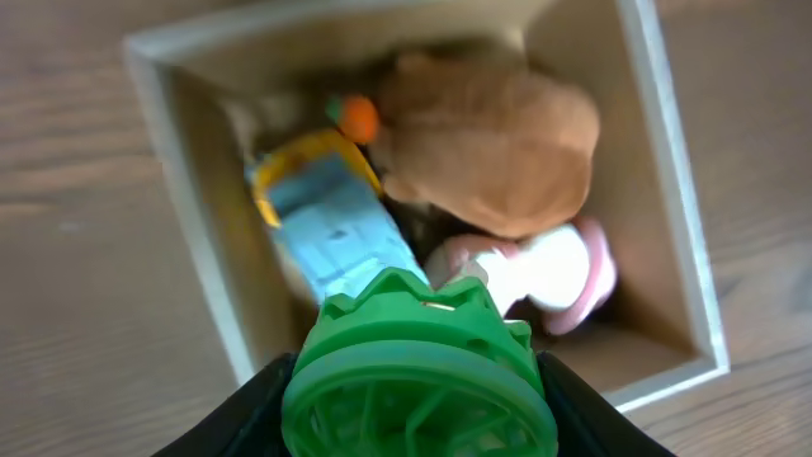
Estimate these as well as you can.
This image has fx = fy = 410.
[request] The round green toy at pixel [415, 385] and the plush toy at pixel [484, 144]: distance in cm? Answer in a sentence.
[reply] I'd say 12.1 cm.
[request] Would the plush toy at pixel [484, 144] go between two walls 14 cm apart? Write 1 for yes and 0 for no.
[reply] 1
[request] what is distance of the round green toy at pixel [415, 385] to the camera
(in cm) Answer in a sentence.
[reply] The camera is 7.0 cm from the round green toy at pixel [415, 385].
